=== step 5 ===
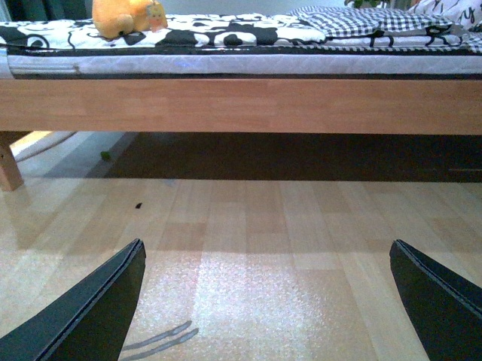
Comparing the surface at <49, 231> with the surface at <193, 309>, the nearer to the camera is the surface at <193, 309>.
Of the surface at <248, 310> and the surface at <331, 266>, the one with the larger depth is the surface at <331, 266>.
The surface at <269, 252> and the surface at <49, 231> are 0.712 metres apart.
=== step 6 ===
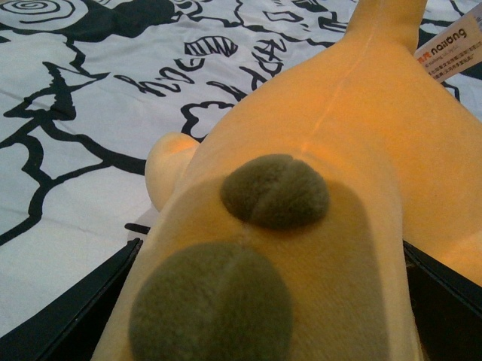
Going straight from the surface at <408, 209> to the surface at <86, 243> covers 0.161 metres.
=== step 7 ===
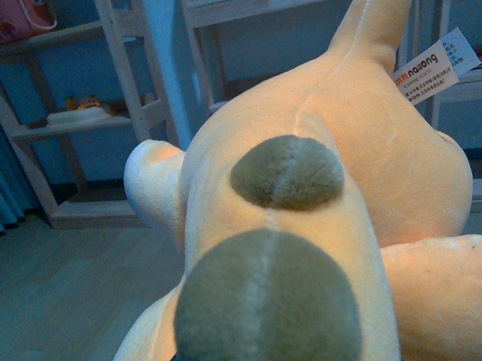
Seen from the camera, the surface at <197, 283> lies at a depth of 0.065 metres.
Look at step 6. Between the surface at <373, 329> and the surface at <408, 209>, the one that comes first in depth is the surface at <373, 329>.
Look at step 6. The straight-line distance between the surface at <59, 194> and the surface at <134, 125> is 0.086 metres.
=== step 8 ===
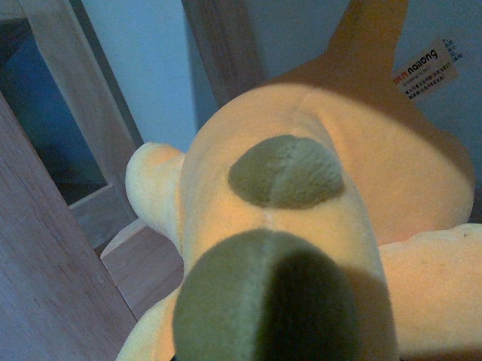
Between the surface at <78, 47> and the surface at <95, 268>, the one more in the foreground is the surface at <95, 268>.
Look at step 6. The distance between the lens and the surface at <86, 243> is 0.168 metres.
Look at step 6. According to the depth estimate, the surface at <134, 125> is 0.249 metres from the camera.
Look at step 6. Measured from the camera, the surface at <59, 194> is 0.189 metres away.
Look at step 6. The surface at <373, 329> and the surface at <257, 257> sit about 0.028 metres from each other.
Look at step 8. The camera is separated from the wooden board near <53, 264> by 0.169 metres.
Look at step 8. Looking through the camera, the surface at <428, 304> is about 0.085 metres away.
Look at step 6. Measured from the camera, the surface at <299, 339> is 0.057 metres away.
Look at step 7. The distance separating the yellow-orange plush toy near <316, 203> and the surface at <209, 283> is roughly 0.029 metres.
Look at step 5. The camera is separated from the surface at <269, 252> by 0.887 metres.
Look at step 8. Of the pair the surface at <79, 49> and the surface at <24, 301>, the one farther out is the surface at <79, 49>.
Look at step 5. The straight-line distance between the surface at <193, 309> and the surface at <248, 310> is 0.130 metres.
